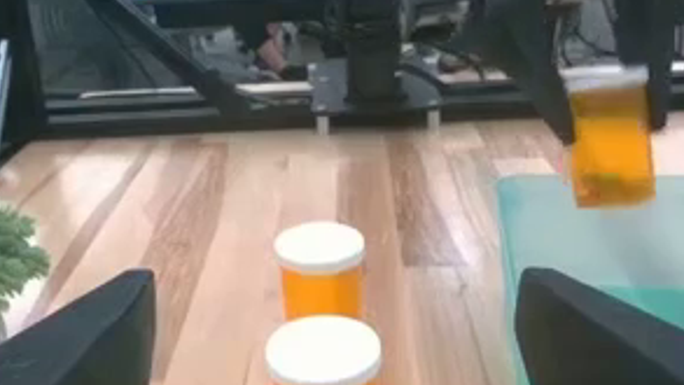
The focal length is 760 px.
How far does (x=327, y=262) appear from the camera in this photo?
370 millimetres

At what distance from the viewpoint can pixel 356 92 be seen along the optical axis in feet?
2.469

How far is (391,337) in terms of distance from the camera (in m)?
0.428

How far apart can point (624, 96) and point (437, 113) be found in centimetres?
36.2

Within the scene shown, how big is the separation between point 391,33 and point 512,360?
1.323ft

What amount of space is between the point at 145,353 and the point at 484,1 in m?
0.330

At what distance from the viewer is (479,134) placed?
723mm

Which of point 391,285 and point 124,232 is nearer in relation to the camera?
point 391,285

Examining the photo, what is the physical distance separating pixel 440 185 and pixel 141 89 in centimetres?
38.0

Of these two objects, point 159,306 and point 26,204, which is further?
point 26,204

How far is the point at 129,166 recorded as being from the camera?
2.230ft

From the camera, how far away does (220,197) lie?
24.06 inches

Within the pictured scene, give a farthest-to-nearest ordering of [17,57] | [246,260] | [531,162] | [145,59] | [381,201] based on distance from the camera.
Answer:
[145,59] > [17,57] > [531,162] > [381,201] > [246,260]

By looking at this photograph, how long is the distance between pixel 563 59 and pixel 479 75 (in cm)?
38.3

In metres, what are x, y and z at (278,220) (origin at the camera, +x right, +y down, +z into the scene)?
(-0.049, 0.021, 0.570)

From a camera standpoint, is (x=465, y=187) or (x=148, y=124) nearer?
(x=465, y=187)

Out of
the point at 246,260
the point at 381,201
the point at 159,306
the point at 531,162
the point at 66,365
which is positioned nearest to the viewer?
the point at 66,365

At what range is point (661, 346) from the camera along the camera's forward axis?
0.082 meters

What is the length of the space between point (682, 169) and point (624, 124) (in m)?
0.276

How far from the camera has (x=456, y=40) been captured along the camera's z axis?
42.2cm

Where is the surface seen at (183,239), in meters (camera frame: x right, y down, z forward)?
(-0.117, 0.034, 0.547)

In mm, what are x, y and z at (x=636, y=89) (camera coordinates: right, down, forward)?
(144, -51, 390)

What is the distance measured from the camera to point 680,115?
754 millimetres
